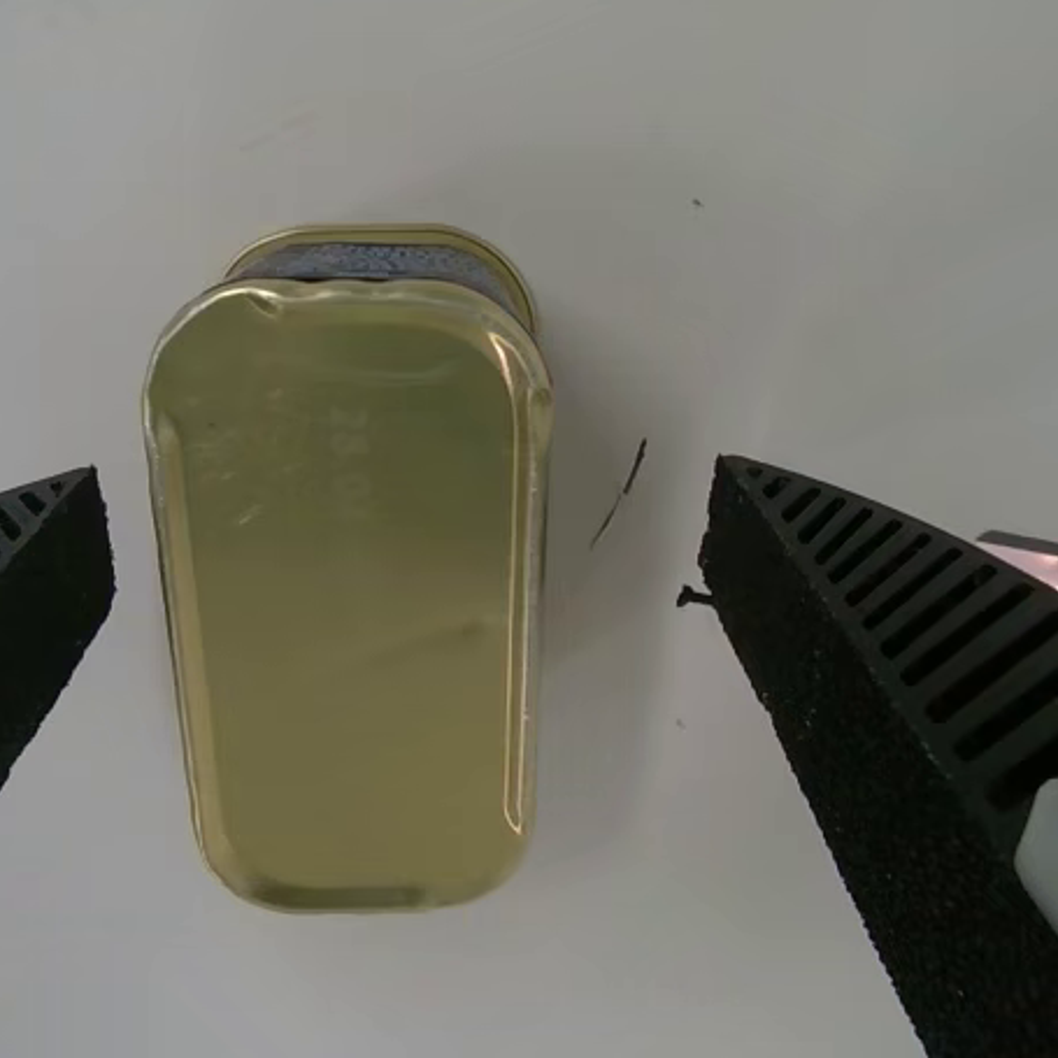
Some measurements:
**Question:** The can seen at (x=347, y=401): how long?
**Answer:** 0.109 m

